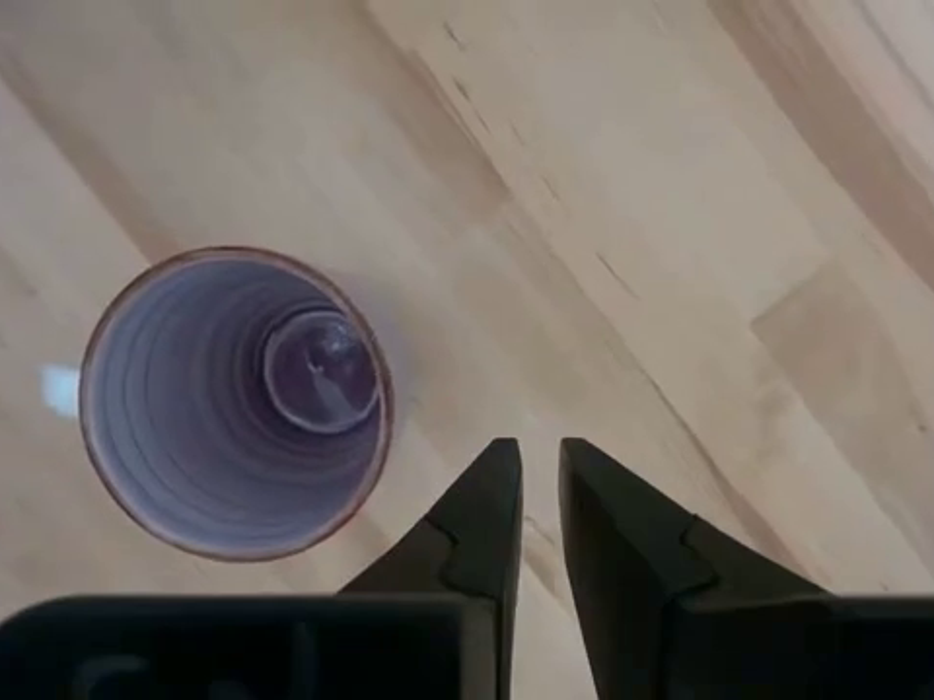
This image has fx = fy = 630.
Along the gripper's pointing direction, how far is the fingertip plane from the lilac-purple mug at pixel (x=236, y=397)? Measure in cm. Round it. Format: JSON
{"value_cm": 12}
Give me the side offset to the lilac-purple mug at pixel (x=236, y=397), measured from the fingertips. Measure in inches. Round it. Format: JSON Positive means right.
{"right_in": -4}
